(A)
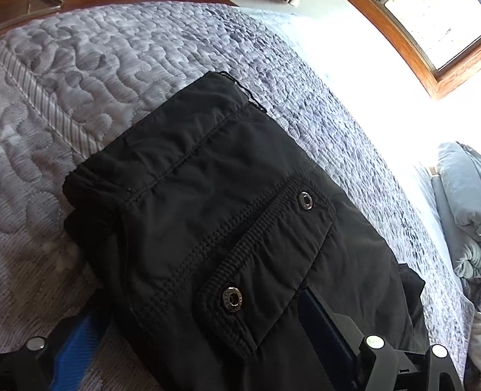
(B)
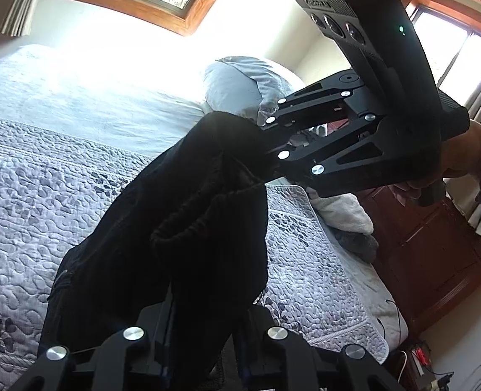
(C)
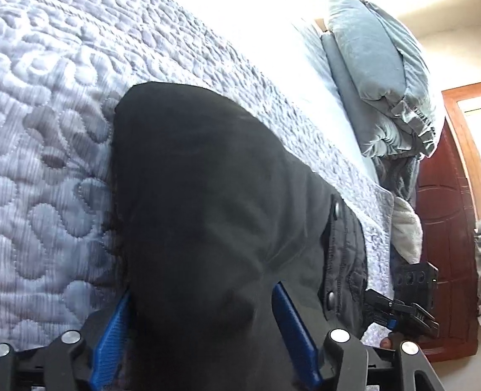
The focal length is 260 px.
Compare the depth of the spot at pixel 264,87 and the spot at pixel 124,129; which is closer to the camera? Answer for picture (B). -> That's the spot at pixel 124,129.
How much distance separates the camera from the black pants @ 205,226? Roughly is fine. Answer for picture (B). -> I'd estimate 9 centimeters.
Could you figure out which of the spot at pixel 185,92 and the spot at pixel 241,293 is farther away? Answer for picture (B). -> That's the spot at pixel 185,92.
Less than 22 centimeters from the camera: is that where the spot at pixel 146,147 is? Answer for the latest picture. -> yes
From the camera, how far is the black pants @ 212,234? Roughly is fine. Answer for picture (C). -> The black pants @ 212,234 sits about 12 centimeters away.
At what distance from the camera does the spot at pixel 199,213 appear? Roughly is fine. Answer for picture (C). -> I'd estimate 12 centimeters.
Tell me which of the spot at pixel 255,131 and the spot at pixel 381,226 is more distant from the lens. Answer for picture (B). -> The spot at pixel 381,226 is farther.
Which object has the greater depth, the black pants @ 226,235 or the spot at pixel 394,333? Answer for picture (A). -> the spot at pixel 394,333
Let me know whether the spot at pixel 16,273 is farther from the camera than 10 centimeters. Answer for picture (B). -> yes
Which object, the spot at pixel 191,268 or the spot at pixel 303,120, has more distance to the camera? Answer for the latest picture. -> The spot at pixel 303,120 is the more distant one.
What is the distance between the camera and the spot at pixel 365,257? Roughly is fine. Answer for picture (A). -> Close to 19 centimeters.
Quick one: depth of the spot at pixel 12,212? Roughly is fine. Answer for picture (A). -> 10 centimeters, roughly.
